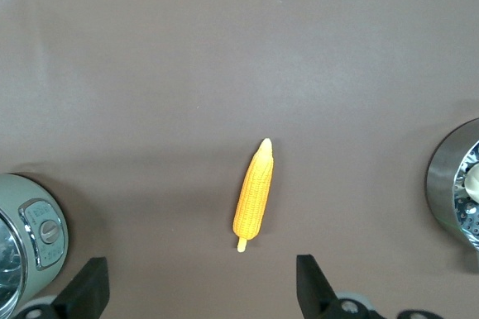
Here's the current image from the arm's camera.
For alignment with the corn, is a left correction of the hand required? True or false?
false
Along the approach direction, how far must the gripper still advance to reach the corn (centimetres)?
38.6
